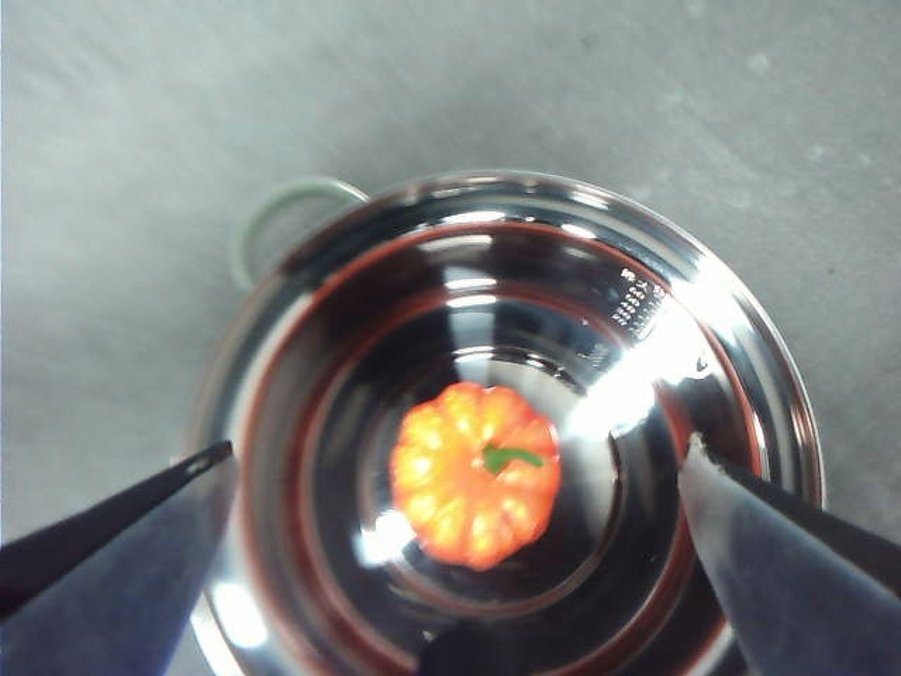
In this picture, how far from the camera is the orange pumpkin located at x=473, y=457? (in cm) about 26.4 centimeters
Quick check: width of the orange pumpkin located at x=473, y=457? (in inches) about 2.9 inches
